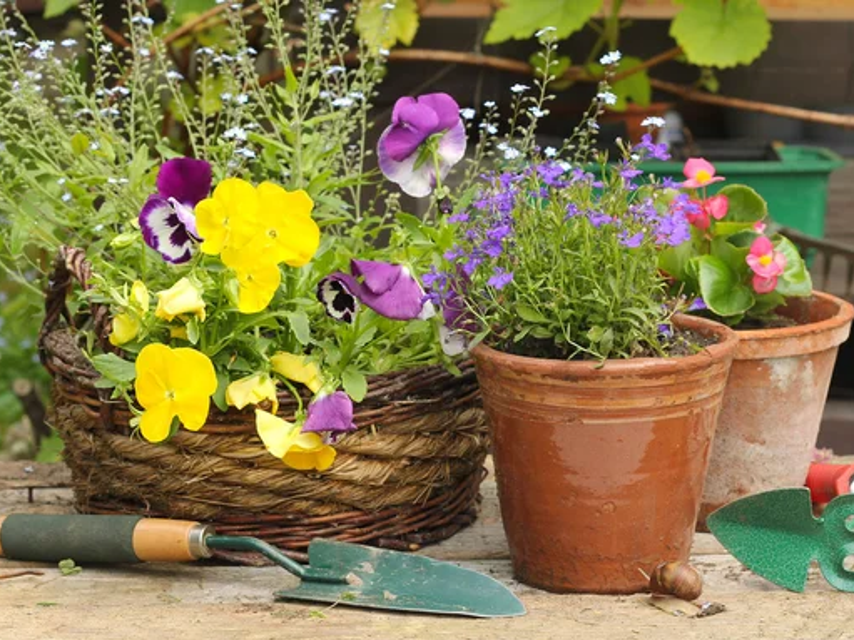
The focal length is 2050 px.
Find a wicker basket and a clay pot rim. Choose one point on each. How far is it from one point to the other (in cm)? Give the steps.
Wicker basket: pixel (246, 480), depth ≈ 114.2 cm
Clay pot rim: pixel (629, 365), depth ≈ 107.8 cm
Gap across the image ≈ 21.8 cm
Depth gap = 114.2 − 107.8 = 6.4 cm
Distance = √(gap across the image² + depth gap²) = √(21.8² + 6.4²) = 22.7 cm
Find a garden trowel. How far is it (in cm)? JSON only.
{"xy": [198, 540], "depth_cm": 113.4}
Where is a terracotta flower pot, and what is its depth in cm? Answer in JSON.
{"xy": [600, 460], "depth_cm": 109.8}
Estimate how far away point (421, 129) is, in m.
1.13
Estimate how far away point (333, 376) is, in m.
1.12
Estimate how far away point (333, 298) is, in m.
1.12
